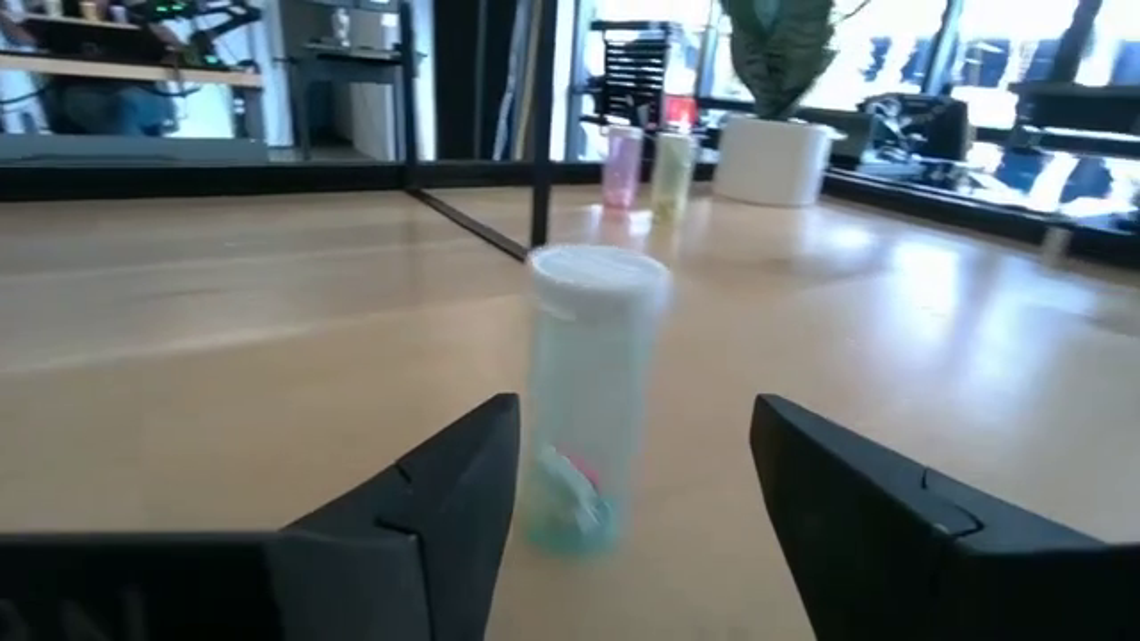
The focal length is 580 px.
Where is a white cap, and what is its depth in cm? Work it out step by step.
Location: (599, 282)
Endpoints: (533, 282), (670, 282)
Apparent size = 670 - 533 = 137 px
Actual size ≈ 2.6 cm
Depth = focal length × actual size / apparent size = 580 × 2.6 / 137 = 11.0 cm
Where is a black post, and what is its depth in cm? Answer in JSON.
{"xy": [544, 95], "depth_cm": 26.9}
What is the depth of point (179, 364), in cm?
18.2
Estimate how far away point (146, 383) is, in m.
0.170
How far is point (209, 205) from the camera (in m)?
0.363
